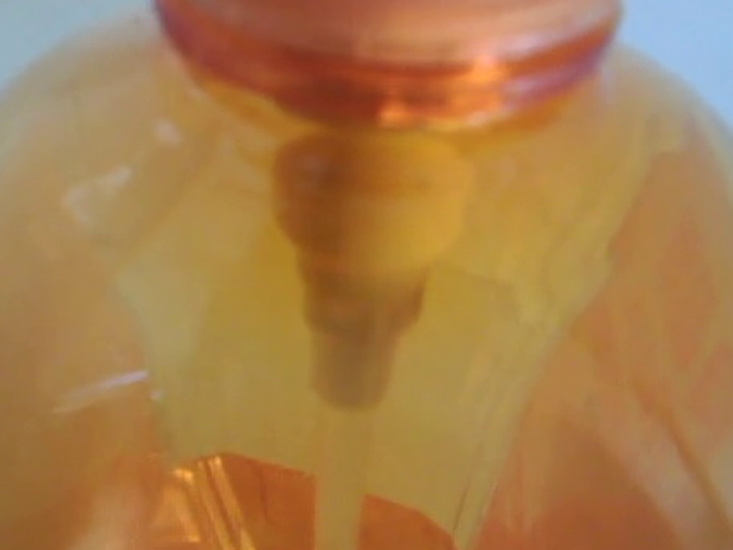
Input: what depth is point (719, 76) at
No need to be exact.
Output: 35 centimeters
Input: How much distance separates the camera from point (650, 52)? No need to be exact.
Output: 36 centimeters
Input: How far off is point (114, 24) from whoever took this picture? No need to be exact.
Output: 40 centimeters
Input: Depth estimate for point (722, 24), please. No need to be exact.
Output: 34 centimeters
Input: Depth reading at point (704, 48)? No need to be exact.
Output: 35 centimeters
Input: Let me check the distance from point (114, 24) to point (704, 48). No need to be exact.
Output: 28 centimeters
